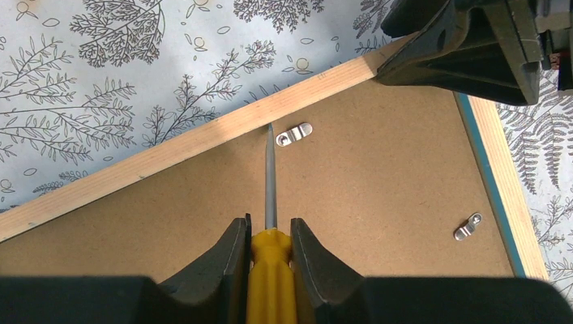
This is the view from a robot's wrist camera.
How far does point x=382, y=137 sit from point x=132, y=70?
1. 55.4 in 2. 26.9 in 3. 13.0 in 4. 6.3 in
4
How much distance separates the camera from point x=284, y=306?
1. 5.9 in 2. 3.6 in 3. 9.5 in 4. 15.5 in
2
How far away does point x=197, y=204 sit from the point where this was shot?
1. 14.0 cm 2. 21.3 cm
2
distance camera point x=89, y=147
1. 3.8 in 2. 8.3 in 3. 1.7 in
2
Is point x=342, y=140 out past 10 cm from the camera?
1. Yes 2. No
1
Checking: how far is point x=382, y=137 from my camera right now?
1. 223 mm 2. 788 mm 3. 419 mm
1
